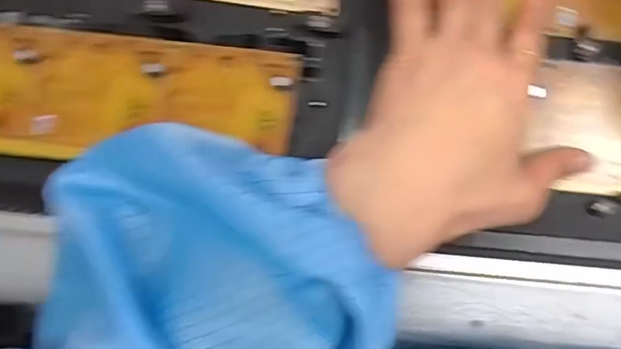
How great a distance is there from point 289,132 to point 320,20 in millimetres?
65

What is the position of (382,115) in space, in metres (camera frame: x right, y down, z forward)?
(0.033, -0.026, 0.235)

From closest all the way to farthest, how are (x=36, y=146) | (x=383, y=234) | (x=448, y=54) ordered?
(x=383, y=234)
(x=448, y=54)
(x=36, y=146)

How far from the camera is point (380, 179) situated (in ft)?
0.721

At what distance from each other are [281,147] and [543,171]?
140 mm

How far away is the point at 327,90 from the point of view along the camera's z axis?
0.305 m

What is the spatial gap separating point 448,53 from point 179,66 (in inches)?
6.08

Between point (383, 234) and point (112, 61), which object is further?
point (112, 61)

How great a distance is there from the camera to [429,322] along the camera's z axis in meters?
0.284

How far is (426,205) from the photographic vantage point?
0.221 metres

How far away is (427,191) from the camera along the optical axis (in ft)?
0.723

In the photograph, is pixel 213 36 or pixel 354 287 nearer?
pixel 354 287

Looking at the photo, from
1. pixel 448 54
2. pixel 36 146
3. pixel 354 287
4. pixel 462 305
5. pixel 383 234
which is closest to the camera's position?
pixel 354 287

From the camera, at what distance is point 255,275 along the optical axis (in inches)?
8.09

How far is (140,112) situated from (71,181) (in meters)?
0.080

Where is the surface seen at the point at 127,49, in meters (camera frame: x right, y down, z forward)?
(-0.100, -0.071, 0.318)

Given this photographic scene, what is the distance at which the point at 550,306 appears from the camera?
277 millimetres

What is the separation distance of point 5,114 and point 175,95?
3.60 inches

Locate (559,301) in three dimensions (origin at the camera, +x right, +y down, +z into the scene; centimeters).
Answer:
(13.5, 6.9, 27.6)

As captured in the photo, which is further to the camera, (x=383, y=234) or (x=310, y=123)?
(x=310, y=123)

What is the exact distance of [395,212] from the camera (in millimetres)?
218

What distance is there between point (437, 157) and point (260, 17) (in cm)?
14.8

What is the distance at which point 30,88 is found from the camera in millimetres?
323
